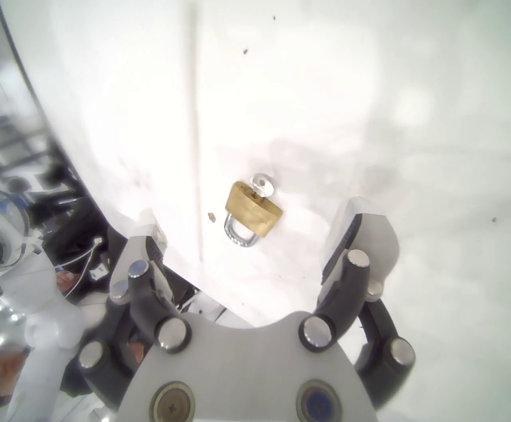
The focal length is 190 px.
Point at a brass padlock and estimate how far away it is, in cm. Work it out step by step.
Position in the image: (252, 210)
Edge pixels: (226, 203), (268, 232)
Apparent size = sqrt((268 - 226)^2 + (232 - 203)^2) = 51 px
Actual size ≈ 4.1 cm
Distance from the camera = focal length * actual size / apparent size = 190 * 4.1 / 51 = 15.3 cm
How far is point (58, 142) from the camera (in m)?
0.38
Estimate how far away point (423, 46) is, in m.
0.07
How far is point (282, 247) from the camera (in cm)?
17.6
